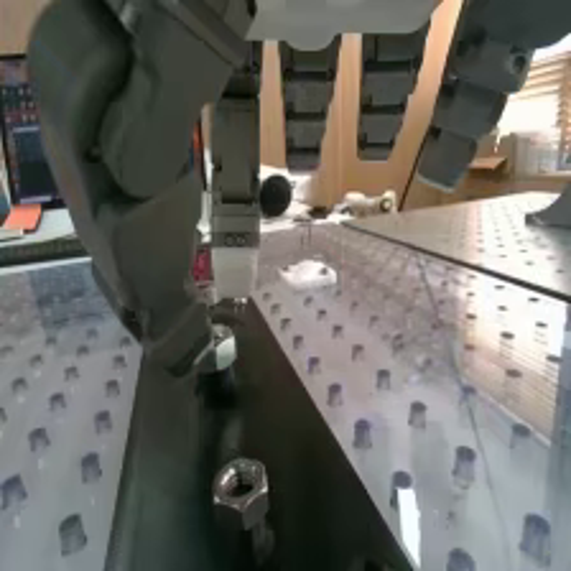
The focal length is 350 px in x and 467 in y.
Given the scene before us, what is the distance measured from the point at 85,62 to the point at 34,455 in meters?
0.13

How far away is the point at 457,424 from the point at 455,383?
0.03 meters

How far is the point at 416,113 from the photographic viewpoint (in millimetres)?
3026

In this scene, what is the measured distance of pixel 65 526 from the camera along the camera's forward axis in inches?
4.15

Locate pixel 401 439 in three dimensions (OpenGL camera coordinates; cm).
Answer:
(4.0, -4.2, -12.5)

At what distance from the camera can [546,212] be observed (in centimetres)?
40.2

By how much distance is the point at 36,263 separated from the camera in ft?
2.69

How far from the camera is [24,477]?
125mm

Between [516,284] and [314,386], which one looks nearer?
[314,386]

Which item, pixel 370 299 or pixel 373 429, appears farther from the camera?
pixel 370 299

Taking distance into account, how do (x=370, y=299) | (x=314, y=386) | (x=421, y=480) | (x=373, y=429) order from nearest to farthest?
(x=421, y=480)
(x=373, y=429)
(x=314, y=386)
(x=370, y=299)

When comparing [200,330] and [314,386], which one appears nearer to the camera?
[200,330]

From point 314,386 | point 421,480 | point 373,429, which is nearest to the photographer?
point 421,480

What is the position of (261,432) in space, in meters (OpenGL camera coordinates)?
(-0.010, -0.039, -0.122)

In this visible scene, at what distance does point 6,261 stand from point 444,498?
1.00 metres

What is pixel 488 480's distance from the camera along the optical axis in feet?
0.35

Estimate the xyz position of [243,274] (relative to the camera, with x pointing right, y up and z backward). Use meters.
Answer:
(-0.019, 0.003, -0.145)

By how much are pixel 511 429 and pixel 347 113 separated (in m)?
2.89

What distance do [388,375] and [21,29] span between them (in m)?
2.85

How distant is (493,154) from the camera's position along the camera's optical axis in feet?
9.52

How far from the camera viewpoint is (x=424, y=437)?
0.12m

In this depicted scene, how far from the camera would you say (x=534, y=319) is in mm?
195

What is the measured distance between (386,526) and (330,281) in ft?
0.65
